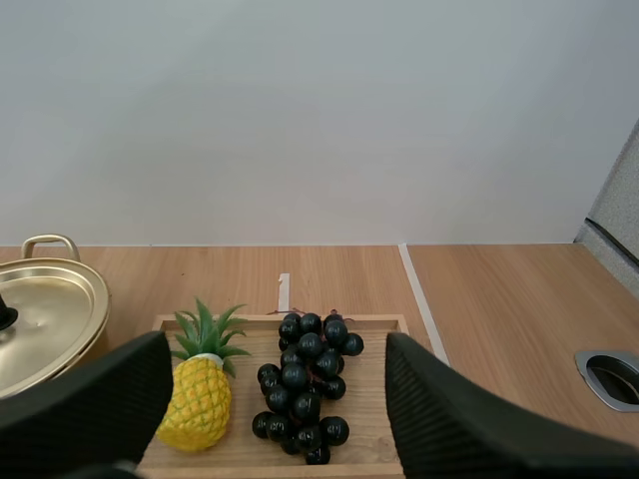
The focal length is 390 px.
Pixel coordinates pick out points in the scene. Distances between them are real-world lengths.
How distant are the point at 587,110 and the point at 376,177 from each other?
0.253 meters

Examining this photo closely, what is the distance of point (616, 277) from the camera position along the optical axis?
19.86 inches

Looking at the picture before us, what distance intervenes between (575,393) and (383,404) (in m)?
0.191

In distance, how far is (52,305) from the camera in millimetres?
346

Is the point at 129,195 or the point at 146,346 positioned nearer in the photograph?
the point at 146,346

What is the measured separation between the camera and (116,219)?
0.509m

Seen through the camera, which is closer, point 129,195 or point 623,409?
point 623,409

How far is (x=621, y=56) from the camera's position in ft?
1.341

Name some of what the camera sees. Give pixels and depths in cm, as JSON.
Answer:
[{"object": "round metal fitting", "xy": [611, 374], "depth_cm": 39.5}, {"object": "pineapple", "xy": [201, 400], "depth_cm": 28.8}]

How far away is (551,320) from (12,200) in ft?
2.214

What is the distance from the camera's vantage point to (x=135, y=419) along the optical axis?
0.306 ft

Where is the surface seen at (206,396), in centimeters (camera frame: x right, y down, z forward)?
(-8.8, 11.6, 29.2)

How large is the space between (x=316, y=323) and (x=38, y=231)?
0.415m

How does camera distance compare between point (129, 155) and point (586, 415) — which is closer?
point (586, 415)

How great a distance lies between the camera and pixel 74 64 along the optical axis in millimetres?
390

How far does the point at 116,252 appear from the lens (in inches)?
20.62

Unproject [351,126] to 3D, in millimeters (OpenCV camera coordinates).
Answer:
(34, -135, 443)

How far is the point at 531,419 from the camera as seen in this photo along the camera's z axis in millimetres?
65
